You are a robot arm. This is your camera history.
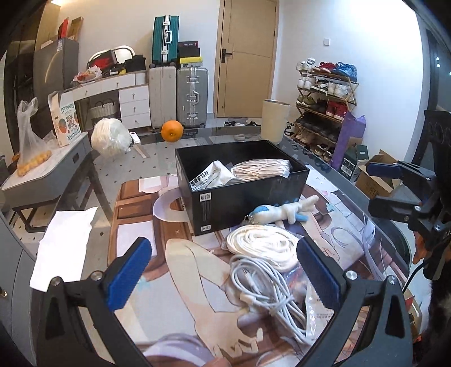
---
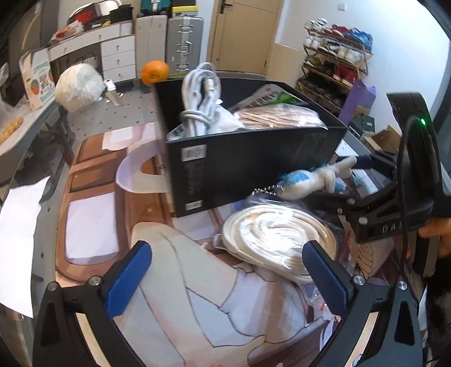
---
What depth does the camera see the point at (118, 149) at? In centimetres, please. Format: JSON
{"answer_cm": 18.8}
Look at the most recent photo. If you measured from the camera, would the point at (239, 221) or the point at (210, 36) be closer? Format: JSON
{"answer": "point at (239, 221)"}
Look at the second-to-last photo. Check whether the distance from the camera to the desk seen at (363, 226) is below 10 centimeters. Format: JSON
{"answer": false}
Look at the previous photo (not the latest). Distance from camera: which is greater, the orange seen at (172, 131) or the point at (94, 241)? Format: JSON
{"answer": "orange seen at (172, 131)"}
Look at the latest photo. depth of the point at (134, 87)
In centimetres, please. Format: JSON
{"answer_cm": 147.0}
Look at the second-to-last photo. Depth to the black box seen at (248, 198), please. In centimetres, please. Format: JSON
{"answer_cm": 21.6}
